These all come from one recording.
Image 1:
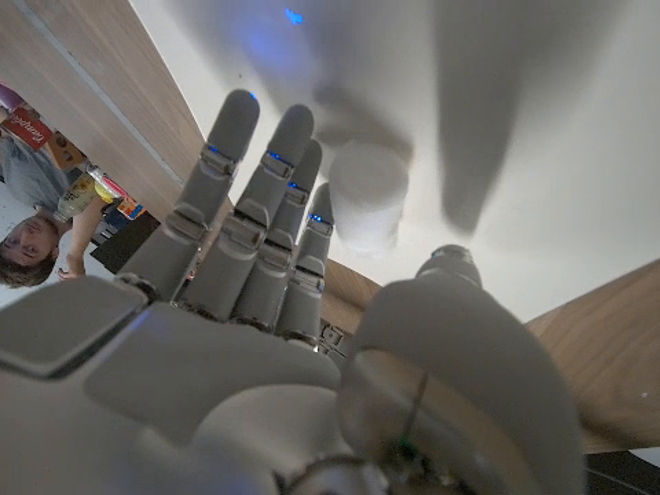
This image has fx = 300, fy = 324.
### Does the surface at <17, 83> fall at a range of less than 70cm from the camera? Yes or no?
Yes

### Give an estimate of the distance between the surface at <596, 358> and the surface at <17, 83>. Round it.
Approximately 61cm

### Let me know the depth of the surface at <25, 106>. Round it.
Approximately 54cm

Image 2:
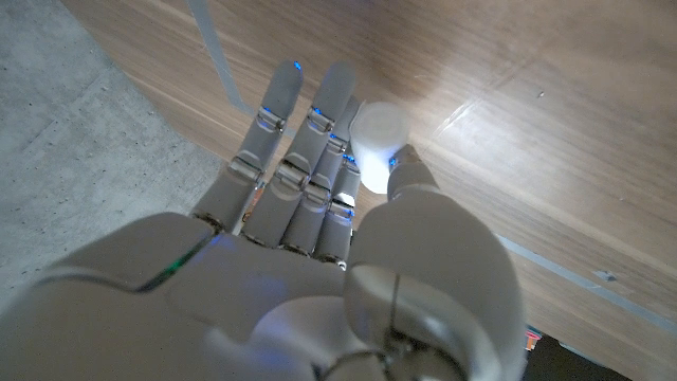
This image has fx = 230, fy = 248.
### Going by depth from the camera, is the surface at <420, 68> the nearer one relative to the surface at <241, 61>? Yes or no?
Yes

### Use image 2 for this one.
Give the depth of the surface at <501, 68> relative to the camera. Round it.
Approximately 12cm

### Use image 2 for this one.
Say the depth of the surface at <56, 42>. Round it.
Approximately 29cm

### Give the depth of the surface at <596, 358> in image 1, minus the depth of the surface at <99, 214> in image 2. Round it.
-23cm

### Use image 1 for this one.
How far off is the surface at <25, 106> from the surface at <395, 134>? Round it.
Approximately 76cm

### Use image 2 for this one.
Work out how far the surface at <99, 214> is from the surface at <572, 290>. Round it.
Approximately 74cm

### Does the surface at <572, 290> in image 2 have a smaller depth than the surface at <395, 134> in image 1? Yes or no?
No

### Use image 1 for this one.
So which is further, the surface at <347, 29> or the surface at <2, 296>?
The surface at <2, 296>

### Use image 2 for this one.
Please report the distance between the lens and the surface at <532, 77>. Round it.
Approximately 12cm

